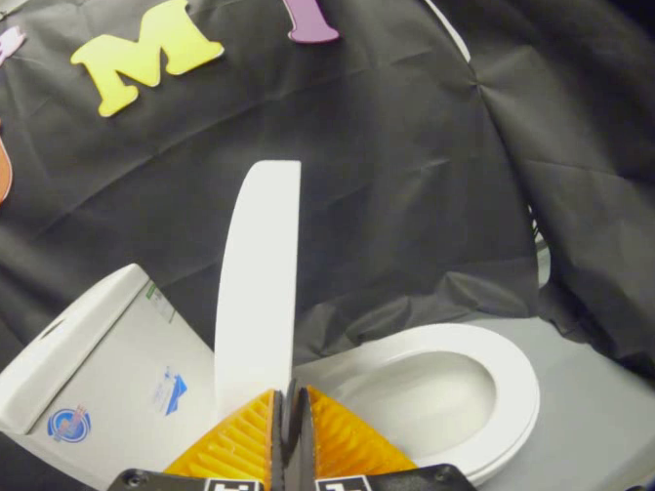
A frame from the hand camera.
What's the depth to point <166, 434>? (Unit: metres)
0.293
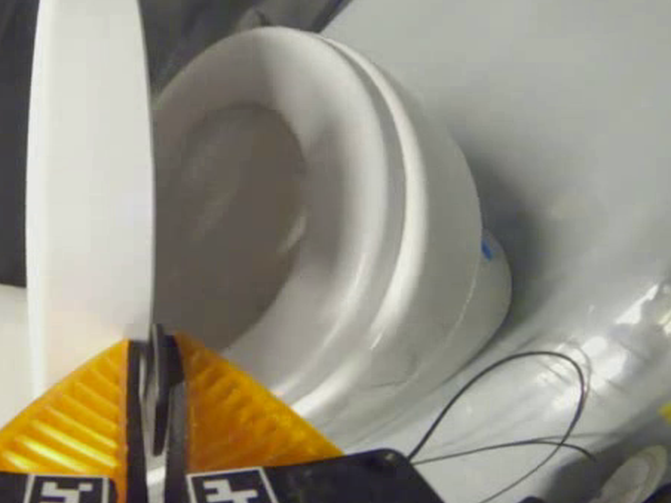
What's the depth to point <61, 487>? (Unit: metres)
0.066
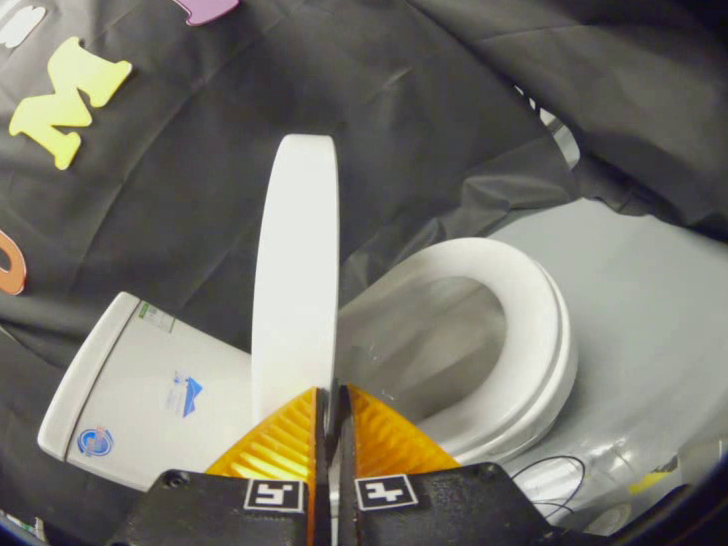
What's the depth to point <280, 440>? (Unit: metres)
0.095
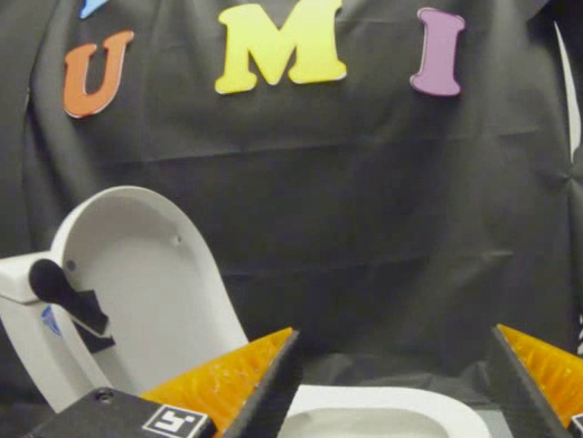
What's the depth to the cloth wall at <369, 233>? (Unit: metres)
1.050
